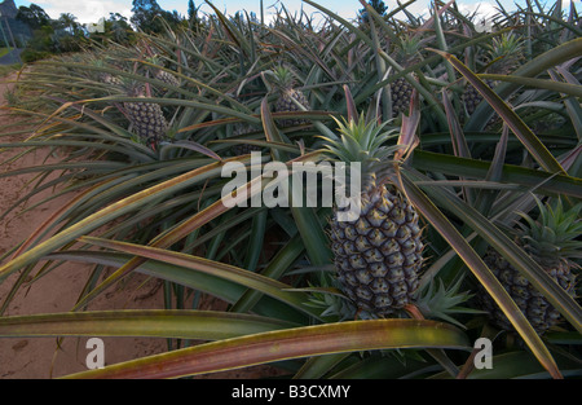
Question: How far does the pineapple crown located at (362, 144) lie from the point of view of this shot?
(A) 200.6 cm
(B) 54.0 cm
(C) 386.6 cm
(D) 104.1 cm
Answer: B

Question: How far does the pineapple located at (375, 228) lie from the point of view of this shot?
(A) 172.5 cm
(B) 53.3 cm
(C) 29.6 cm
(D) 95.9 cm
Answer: B

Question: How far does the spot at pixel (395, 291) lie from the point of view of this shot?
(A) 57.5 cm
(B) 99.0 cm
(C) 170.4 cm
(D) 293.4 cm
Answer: A

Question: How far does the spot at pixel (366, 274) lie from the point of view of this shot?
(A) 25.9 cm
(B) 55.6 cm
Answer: B

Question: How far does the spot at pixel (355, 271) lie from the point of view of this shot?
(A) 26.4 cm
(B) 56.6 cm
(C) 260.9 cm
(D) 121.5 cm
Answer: B

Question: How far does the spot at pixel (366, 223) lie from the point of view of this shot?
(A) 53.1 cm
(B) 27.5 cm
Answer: A

